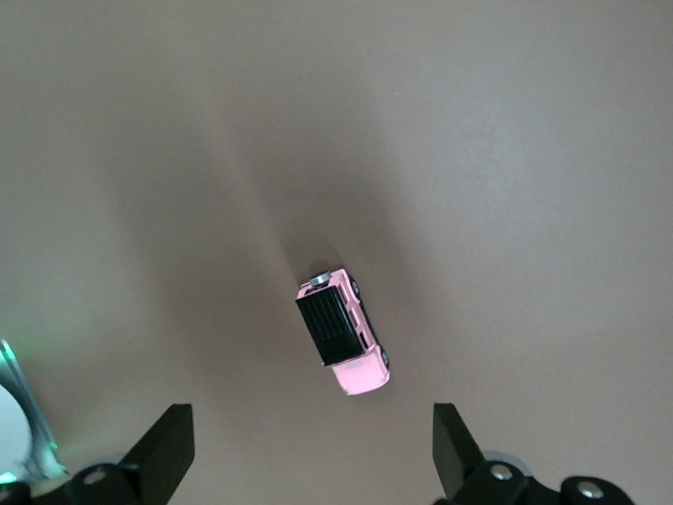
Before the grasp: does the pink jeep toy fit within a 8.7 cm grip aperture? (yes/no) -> yes
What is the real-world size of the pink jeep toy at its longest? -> 12.5 cm
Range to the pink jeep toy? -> 37.3 cm
